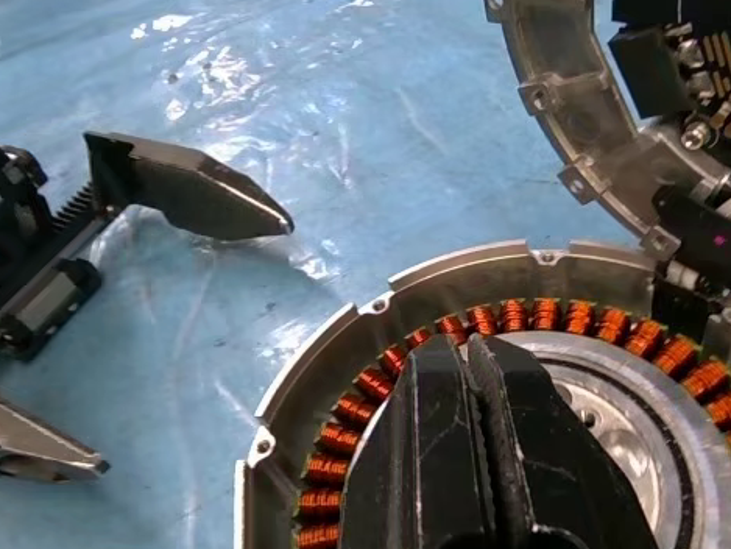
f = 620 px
I wonder if the surface at (616, 357) is further away from the camera than the surface at (243, 102).
(A) Yes
(B) No
-> B
Give the depth of the surface at (650, 507) relative to the camera.
(A) 49 mm
(B) 178 mm
(C) 93 mm
(D) 339 mm
-> C
how far away is the surface at (176, 498) from the camera in this shot
(A) 33 mm
(B) 16 mm
(C) 144 mm
(D) 69 mm
-> C
